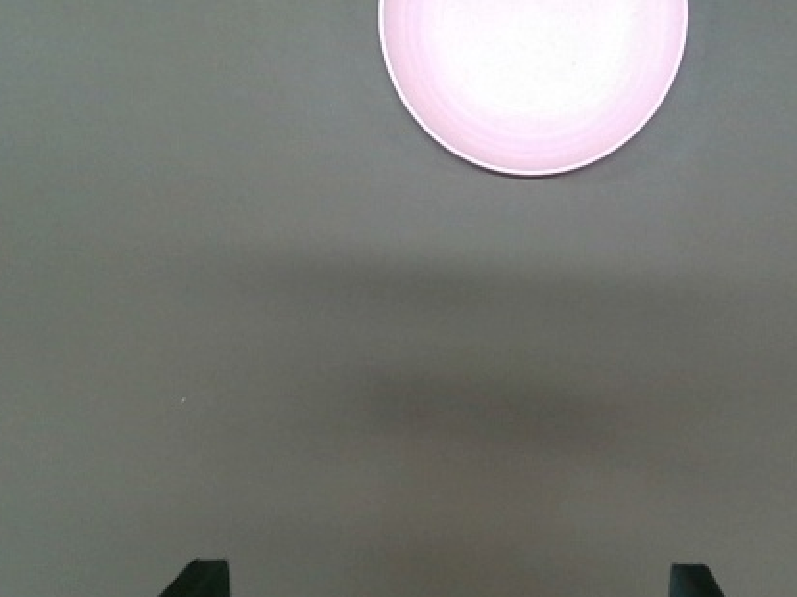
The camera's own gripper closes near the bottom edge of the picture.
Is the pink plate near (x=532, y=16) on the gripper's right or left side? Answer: In this image, the pink plate sits on the gripper's right.
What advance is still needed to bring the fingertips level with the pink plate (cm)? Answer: Projected onto the approach axis, the distance from the fingertips to the pink plate comes to 34.7 centimeters.
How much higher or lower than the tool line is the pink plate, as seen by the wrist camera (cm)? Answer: In the eye-in-hand camera, the up/down gap between the gripper's aim and the pink plate is 21.8 centimeters up.
